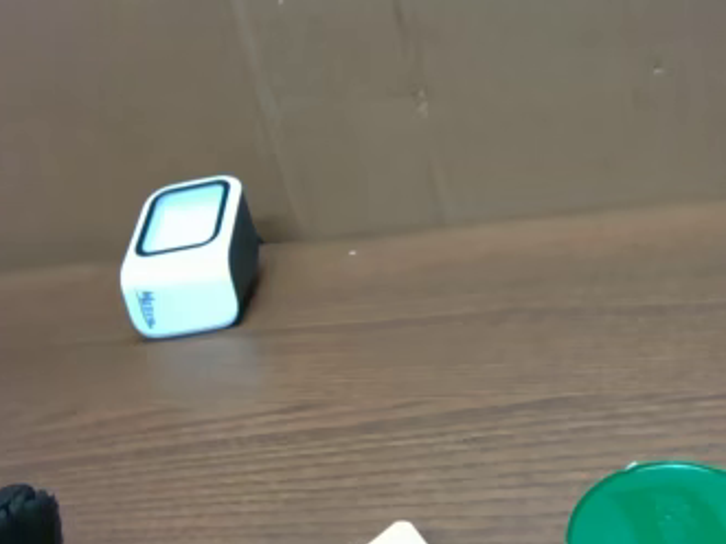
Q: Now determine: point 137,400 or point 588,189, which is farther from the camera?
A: Point 588,189
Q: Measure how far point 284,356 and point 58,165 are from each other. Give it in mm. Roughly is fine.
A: About 400 millimeters
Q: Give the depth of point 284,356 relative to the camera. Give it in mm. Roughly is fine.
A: About 512 millimeters
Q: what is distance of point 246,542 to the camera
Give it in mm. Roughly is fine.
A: About 358 millimeters
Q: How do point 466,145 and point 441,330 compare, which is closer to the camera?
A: Point 441,330
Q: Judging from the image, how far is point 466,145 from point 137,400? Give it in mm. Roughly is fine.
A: About 331 millimeters
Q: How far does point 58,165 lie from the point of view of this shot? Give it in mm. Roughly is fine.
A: About 764 millimeters
